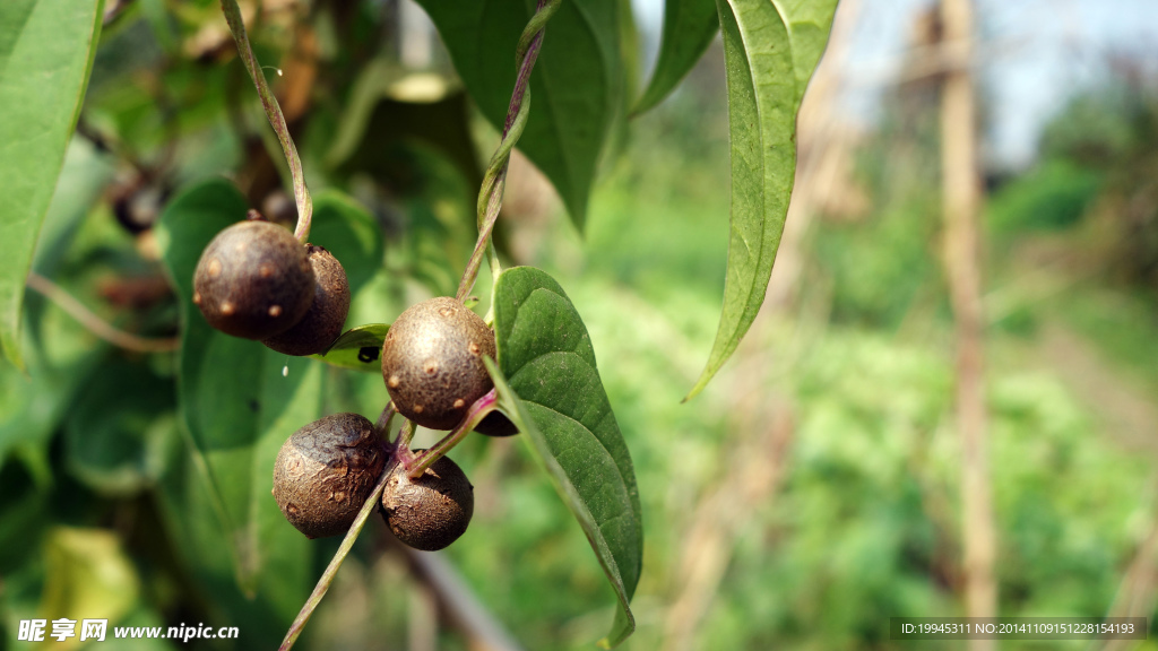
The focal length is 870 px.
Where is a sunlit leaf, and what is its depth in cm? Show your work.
Pixel: (569, 423)
Edges: (513, 270), (634, 624)
Span in the image = √((634 − 513)² + (624 − 270)²) = 374 px
Physical span ≈ 5.8 cm
Depth = focal length × physical span / span in the image = 870 × 5.8 / 374 = 13.5 cm
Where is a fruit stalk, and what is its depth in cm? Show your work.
Pixel: (452, 435)
Edges: (411, 475), (494, 397)
Span in the image = √((494 − 411)² + (475 − 397)²) = 114 px
Physical span ≈ 1.7 cm
Depth = focal length × physical span / span in the image = 870 × 1.7 / 114 = 13.0 cm
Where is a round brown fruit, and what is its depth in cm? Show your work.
Pixel: (437, 362)
Edges: (426, 426), (447, 297)
Span in the image = √((447 − 426)² + (426 − 297)²) = 131 px
Physical span ≈ 1.9 cm
Depth = focal length × physical span / span in the image = 870 × 1.9 / 131 = 12.6 cm
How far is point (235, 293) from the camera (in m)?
0.12
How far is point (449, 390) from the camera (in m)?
0.12
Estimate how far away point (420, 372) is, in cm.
12.3
